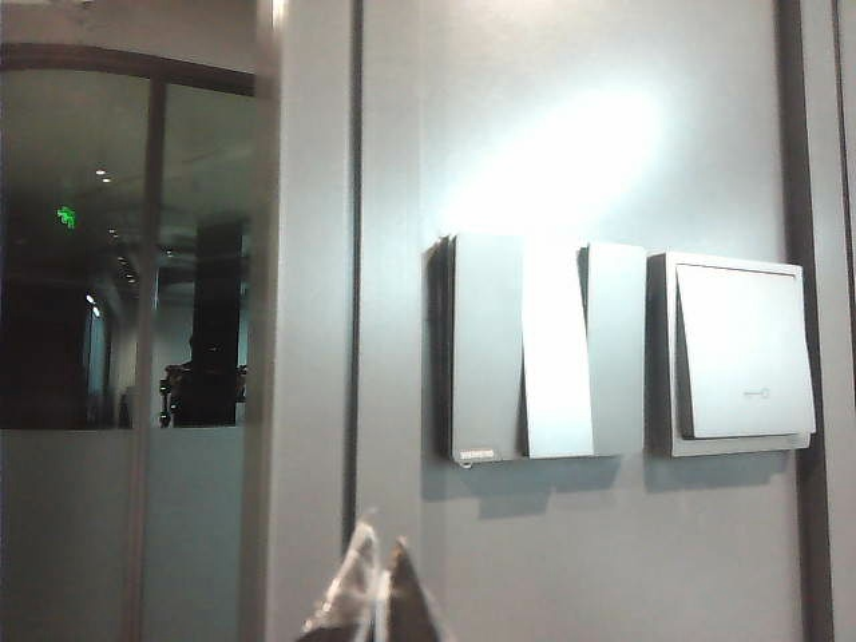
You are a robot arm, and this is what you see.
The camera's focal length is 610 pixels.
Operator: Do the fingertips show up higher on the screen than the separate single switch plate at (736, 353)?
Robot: no
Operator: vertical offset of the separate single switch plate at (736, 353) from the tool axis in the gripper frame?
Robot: down by 0.066 m
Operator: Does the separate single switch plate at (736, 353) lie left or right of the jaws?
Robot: right
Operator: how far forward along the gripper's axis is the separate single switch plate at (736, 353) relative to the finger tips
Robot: 0.170 m
